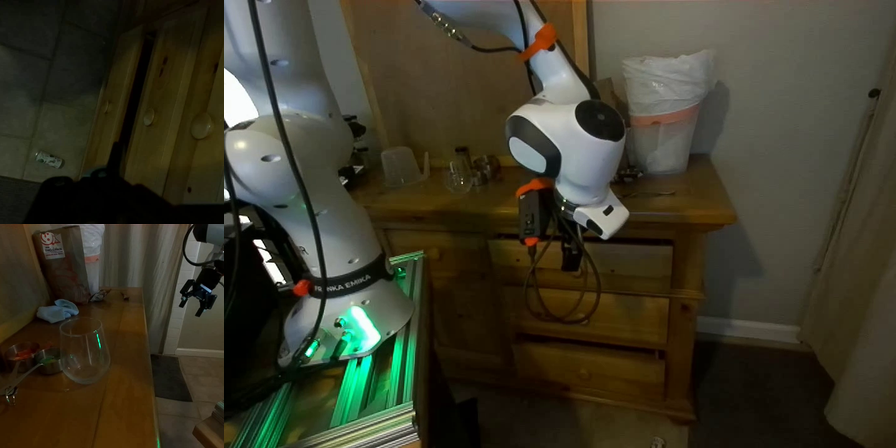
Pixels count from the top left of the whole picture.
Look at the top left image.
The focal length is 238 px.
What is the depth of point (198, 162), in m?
0.414
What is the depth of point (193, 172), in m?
0.422
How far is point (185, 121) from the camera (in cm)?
47.8
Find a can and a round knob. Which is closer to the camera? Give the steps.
Can: pixel (49, 159), depth ≈ 94.3 cm
Round knob: pixel (201, 126), depth ≈ 42.2 cm
Compare the depths: 42.2 < 94.3
Closer: round knob
